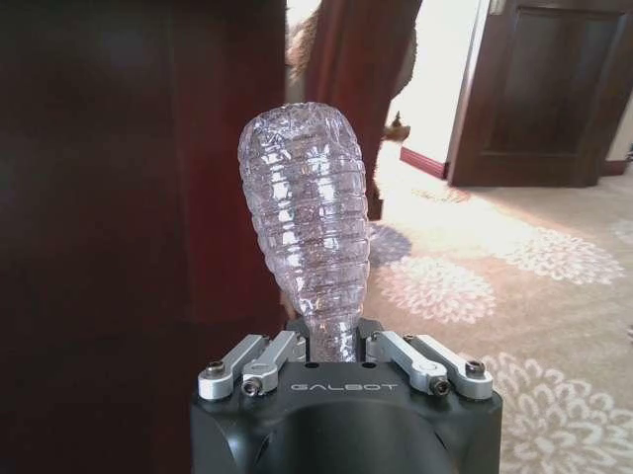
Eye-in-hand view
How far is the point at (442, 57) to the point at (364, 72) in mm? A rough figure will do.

About 1874 mm.

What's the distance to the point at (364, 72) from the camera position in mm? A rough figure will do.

About 296 mm.

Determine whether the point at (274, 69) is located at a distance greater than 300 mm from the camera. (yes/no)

Yes.

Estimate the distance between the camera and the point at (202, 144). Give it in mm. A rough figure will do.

About 649 mm.

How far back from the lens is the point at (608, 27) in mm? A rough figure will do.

About 1669 mm.

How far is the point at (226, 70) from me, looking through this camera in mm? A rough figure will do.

About 613 mm.

